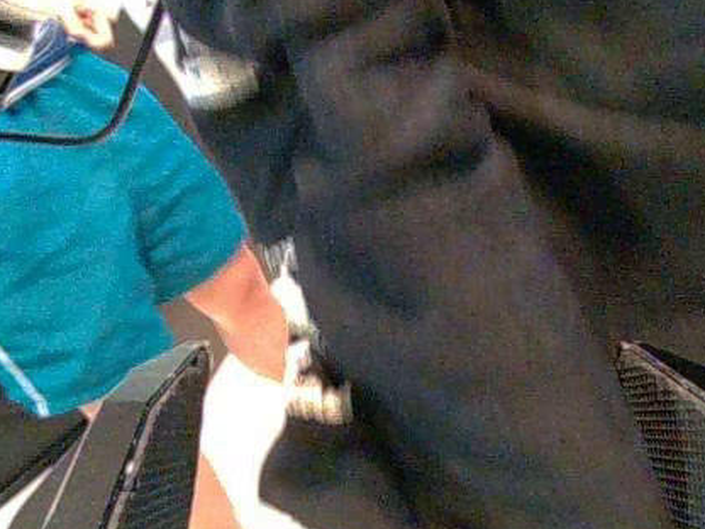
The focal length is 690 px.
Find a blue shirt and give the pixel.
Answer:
[75, 236]

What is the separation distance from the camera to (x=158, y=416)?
8.8 centimetres

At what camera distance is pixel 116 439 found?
0.271ft

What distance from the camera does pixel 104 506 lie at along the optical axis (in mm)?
74

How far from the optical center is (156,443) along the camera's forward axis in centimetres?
8.5

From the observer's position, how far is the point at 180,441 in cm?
9.3

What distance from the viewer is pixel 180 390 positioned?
0.315 feet
